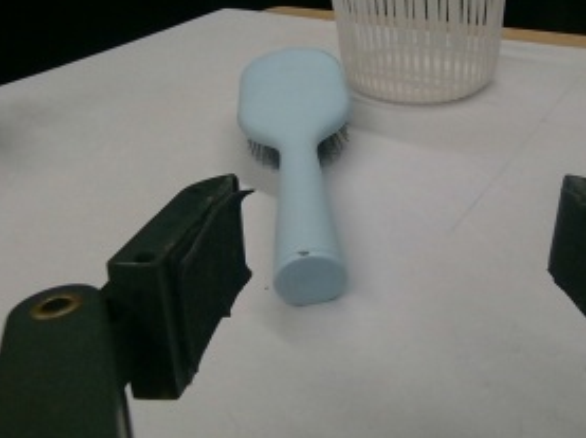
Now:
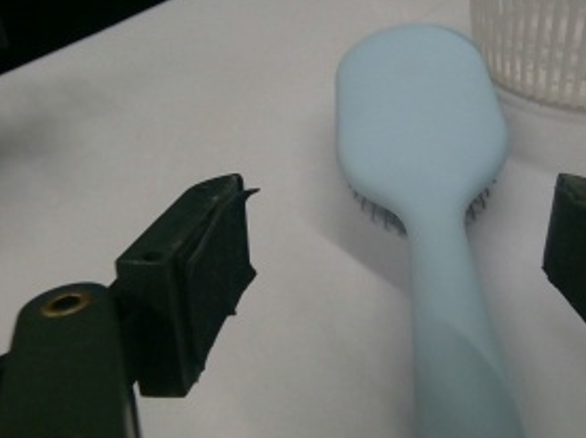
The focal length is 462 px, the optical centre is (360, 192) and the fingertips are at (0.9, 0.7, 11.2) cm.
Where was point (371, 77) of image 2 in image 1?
[264, 75]
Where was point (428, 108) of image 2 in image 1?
[300, 89]
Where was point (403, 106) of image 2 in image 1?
[283, 89]
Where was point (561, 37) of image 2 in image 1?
[397, 64]
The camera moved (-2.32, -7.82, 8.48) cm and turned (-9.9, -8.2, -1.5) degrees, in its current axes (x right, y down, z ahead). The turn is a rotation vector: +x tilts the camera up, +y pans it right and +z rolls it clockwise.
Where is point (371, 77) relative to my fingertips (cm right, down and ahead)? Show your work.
Same point in image 1: (264, 75)
Lens distortion: small
Without the rotation = (264, 75) rotated by (9.9, 8.2, 1.5) degrees = (332, -13)
Disparity in y = -13 - 77 = -90 px
Pixels from centre = -13 - 192 = -205 px
Depth = (focal length * move down - pixels from centre * move ahead) / disparity = (462 * (-7.82) - (-205) * 8.48) / (-90) = (-3612.84 - (-1738.4)) / (-90) = -1874.44 / (-90) = 20.8 cm
Right of the camera = (x - centre x) * depth / focal length = (371 - 360) * 20.8 / 462 = 0.5 cm
Down from the camera = (y - centre y) * depth / focal length = (77 - 192) * 20.8 / 462 = -5.2 cm
Offset = (right, down, depth) - fingertips = (0.5, -5.2, 20.8) - (0.9, 0.7, 11.2) = (-0.4, -5.9, 9.6) cm
Between the fingers? no
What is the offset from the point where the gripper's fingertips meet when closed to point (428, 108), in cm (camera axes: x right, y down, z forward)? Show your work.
Same point in image 1: (300, 89)
Lens distortion: small
Without the rotation = (300, 89) rotated by (9.9, 8.2, 1.5) degrees = (369, 1)
Disparity in y = 1 - 108 = -107 px
Pixels from centre = 1 - 192 = -191 px
Depth = (focal length * move down - pixels from centre * move ahead) / disparity = (462 * (-7.82) - (-191) * 8.48) / (-107) = (-3612.84 - (-1619.68)) / (-107) = -1993.16 / (-107) = 18.6 cm
Right of the camera = (x - centre x) * depth / focal length = (428 - 360) * 18.6 / 462 = 2.7 cm
Down from the camera = (y - centre y) * depth / focal length = (108 - 192) * 18.6 / 462 = -3.4 cm
Offset = (right, down, depth) - fingertips = (2.7, -3.4, 18.6) - (0.9, 0.7, 11.2) = (1.8, -4.1, 7.4) cm
Between the fingers? no
